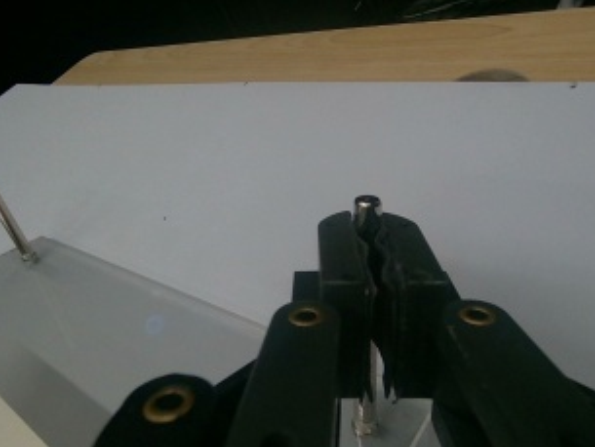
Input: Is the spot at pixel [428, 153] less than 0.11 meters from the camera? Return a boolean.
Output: False
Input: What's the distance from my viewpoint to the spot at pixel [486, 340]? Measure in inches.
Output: 2.4 inches.
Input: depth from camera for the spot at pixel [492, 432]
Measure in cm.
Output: 5.0 centimeters.
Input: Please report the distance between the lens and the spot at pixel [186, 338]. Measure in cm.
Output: 17.1 centimeters.
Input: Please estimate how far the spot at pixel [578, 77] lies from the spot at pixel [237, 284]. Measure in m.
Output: 0.197 meters.
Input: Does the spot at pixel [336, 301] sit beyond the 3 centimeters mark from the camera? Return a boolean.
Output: True
